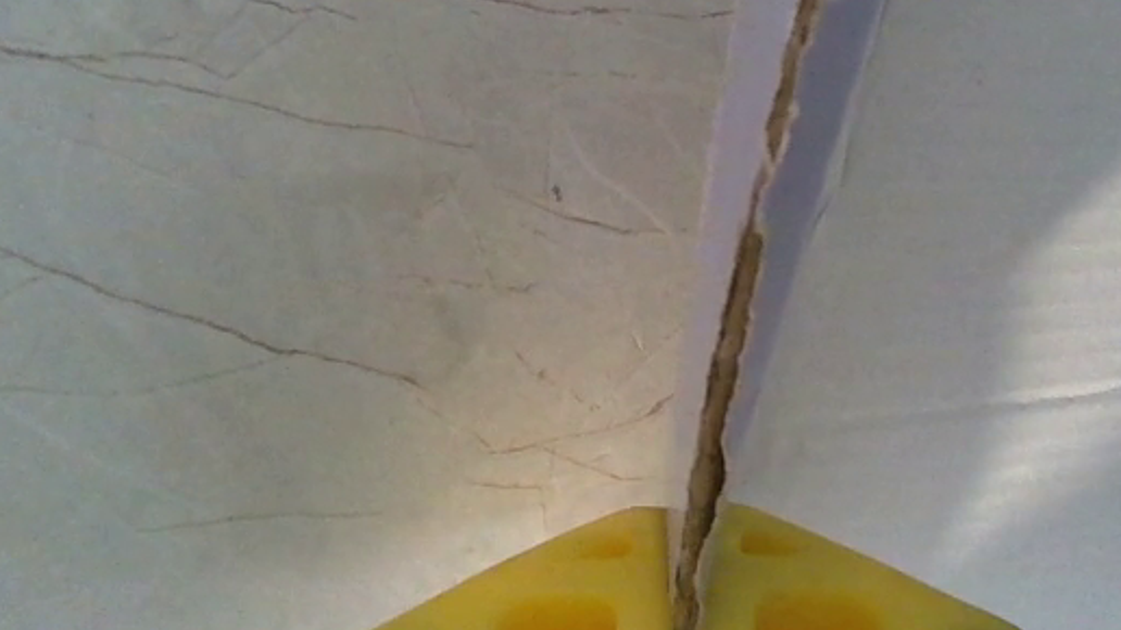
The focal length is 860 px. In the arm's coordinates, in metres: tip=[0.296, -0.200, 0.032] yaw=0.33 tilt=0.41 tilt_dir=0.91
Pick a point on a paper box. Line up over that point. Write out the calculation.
Paper box: at (1039, 326)
Where the gripper would land: (642, 489)
Error right in the image ≈ 0.061 m
Error up in the image ≈ 0.013 m
Image right, in the arm's axes = (cos(yaw), sin(yaw)) = (cos(0.33), sin(0.33)) = (0.946, 0.324)
Image up, in the arm's axes = (-sin(yaw), cos(yaw)) = (-0.324, 0.946)
Move = error right × image right + error up × image up = 0.061 × (0.946, 0.324) + 0.013 × (-0.324, 0.946) = (0.053, 0.032) m
Goal = tip + move = (0.296, -0.200) + (0.053, 0.032) = (0.349, -0.168) m
Length of the move = √(0.053² + 0.032²) = 0.062 m
Lined up to begin with (within 0.02 m)? 0.062 ≥ 0.02, so no
